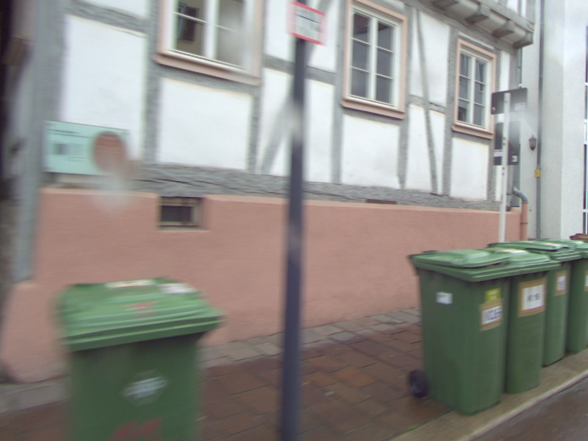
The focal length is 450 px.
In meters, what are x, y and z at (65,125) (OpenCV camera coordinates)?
(-1.85, -0.75, 3.89)

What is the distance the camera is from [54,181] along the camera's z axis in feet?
12.9

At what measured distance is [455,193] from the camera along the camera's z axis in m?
6.72

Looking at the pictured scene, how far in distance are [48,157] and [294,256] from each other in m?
2.45

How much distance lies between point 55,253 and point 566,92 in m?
12.2

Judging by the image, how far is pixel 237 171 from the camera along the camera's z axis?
479 cm

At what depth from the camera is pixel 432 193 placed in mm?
6414

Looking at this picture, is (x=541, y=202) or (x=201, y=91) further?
(x=541, y=202)

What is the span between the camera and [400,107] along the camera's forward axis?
5915mm

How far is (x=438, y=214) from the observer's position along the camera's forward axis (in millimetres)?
6279

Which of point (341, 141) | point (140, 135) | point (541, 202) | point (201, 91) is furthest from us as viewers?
point (541, 202)

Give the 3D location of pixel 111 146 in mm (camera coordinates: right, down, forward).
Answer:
(-1560, -616, 4080)

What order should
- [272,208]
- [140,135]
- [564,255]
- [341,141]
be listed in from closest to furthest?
1. [564,255]
2. [140,135]
3. [272,208]
4. [341,141]

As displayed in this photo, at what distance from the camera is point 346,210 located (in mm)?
5393

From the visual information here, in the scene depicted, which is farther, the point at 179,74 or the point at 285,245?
the point at 285,245

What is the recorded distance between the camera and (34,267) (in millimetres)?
3868

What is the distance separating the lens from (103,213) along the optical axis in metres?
4.00

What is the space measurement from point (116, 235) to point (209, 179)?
99 cm

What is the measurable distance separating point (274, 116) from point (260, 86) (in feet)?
1.12

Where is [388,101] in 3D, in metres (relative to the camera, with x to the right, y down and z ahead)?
(1.26, -1.52, 5.88)

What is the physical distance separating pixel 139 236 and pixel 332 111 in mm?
2606

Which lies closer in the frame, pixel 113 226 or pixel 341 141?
pixel 113 226

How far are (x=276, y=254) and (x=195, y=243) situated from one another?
90 centimetres
